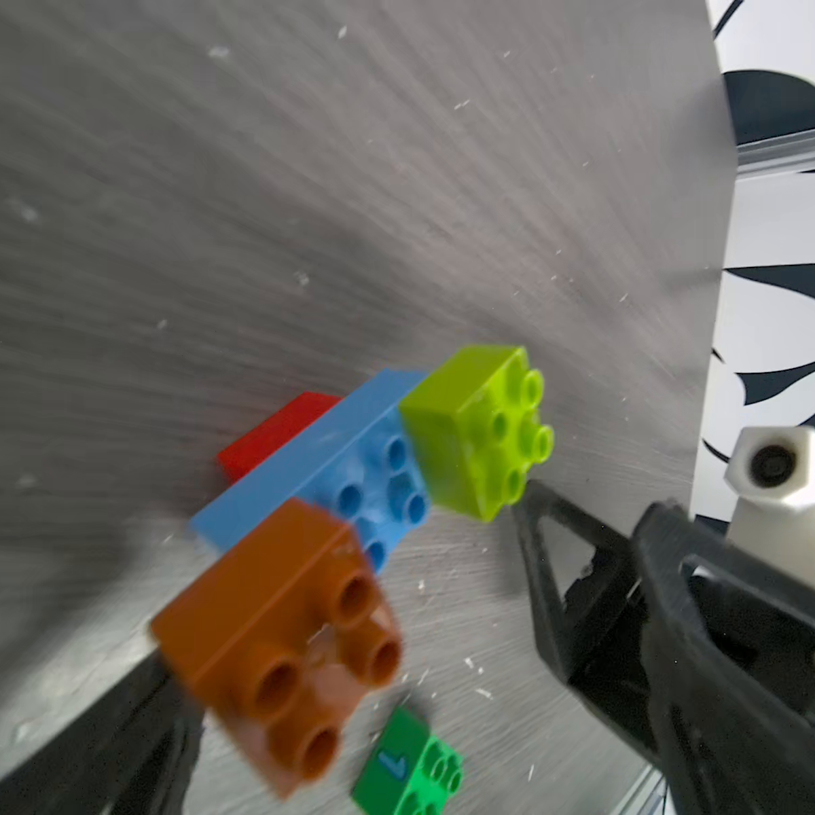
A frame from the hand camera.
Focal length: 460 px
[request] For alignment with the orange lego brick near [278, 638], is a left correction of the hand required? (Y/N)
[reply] Y
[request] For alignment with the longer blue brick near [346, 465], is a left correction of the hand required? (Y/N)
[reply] Y
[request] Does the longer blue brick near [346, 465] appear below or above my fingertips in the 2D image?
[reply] above
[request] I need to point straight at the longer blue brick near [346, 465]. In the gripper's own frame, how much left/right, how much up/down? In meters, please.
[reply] left: 0.017, then up: 0.029
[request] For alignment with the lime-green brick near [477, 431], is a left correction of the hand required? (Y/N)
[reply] N
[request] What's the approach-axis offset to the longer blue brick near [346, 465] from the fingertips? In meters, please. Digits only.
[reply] 0.021
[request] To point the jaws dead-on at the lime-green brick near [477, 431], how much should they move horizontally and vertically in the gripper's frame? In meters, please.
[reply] right: 0.012, then up: 0.033
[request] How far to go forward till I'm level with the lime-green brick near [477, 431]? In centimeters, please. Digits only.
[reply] 2.7
